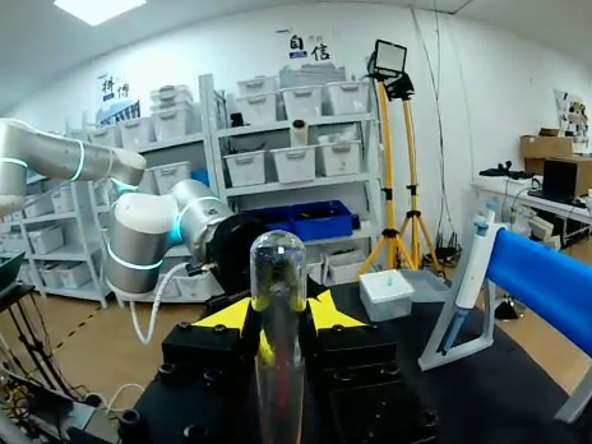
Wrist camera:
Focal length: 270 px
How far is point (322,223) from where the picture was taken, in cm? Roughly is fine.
About 184 centimetres

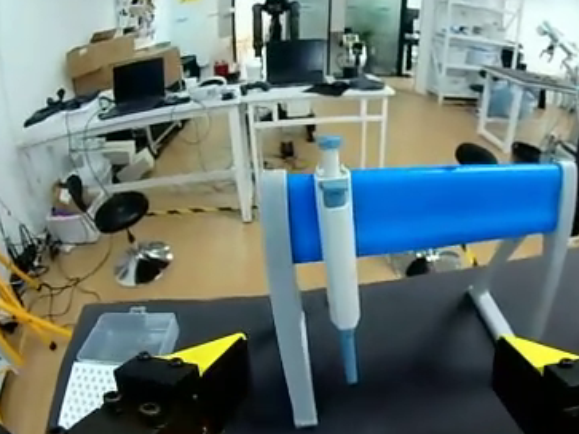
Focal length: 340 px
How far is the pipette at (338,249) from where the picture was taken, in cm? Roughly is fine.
About 23 centimetres

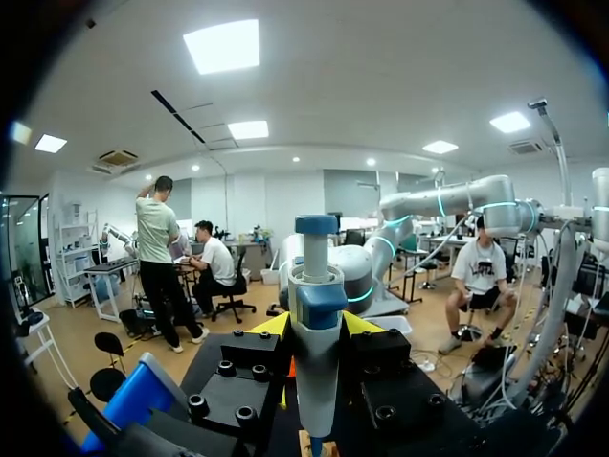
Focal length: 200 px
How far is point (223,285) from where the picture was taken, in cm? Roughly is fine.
About 220 centimetres

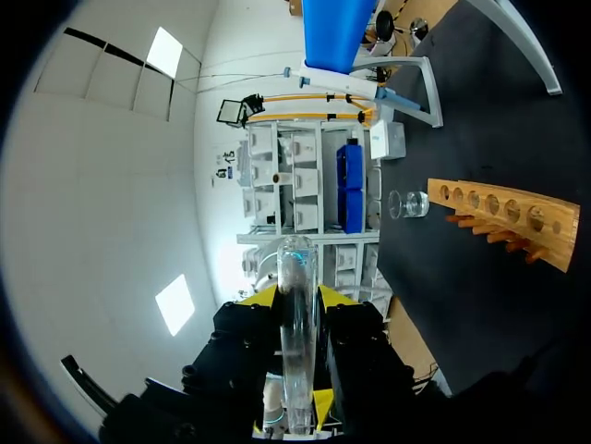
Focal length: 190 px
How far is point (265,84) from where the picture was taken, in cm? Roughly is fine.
About 210 centimetres

